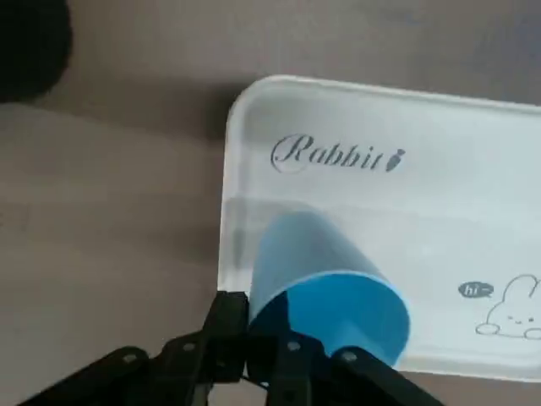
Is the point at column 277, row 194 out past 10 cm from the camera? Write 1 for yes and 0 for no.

1

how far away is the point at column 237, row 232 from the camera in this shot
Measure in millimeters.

238

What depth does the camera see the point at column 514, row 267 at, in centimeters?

24.8

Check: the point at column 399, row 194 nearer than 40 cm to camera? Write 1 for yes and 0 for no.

1

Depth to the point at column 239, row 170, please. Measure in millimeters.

220

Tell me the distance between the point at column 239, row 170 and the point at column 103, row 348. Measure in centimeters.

20.9

